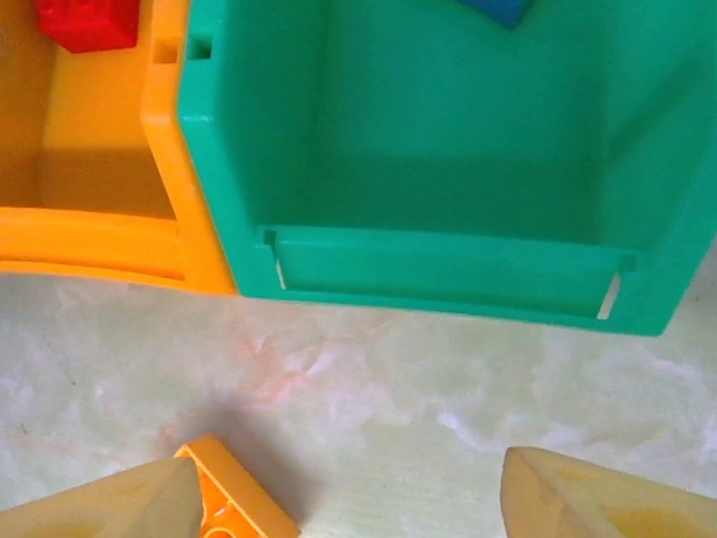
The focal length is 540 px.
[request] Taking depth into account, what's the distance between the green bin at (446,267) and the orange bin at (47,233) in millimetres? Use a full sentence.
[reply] The vector from the green bin at (446,267) to the orange bin at (47,233) has a length of 129 mm.
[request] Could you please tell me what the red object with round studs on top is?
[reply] It is a toy building brick.
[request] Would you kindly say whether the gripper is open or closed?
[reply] The gripper is open.
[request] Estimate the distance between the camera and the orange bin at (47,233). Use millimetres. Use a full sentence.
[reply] The picture puts the orange bin at (47,233) at a depth of 171 mm.
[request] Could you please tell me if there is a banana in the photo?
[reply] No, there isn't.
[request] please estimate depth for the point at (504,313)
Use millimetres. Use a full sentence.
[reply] The range from the camera to the point at (504,313) is 150 mm.
